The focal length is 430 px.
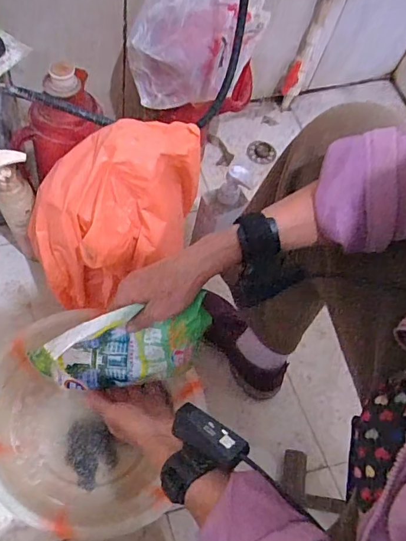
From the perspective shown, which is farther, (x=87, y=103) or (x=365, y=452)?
(x=87, y=103)

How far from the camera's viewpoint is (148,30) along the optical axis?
30.21 inches

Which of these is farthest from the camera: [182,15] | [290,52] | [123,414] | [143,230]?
[290,52]

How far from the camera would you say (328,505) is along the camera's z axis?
0.65 metres

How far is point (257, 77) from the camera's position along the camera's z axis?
1134mm

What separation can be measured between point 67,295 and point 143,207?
0.706ft

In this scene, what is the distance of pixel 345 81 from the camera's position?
119.9cm

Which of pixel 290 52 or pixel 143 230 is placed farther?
pixel 290 52

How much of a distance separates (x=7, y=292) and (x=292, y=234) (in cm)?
58.6

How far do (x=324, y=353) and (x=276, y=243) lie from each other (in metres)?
0.48

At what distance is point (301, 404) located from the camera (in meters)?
0.80

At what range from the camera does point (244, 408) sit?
2.507 ft

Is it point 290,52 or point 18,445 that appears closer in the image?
point 18,445

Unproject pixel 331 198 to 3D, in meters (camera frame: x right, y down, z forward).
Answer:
(0.108, -0.059, 0.422)

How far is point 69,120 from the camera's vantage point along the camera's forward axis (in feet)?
2.11

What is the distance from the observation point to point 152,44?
0.77 meters

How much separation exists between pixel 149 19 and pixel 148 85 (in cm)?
11.1

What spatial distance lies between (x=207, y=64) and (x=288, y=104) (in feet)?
1.34

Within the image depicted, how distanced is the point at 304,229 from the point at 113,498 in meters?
0.50

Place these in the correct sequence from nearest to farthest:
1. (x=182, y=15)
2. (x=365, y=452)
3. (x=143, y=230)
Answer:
(x=365, y=452) < (x=143, y=230) < (x=182, y=15)

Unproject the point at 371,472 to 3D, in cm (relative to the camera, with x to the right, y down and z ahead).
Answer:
(13.4, 16.8, 36.4)

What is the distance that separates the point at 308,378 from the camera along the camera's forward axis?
2.707 feet

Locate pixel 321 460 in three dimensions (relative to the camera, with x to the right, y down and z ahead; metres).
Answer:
(0.195, 0.328, 0.742)
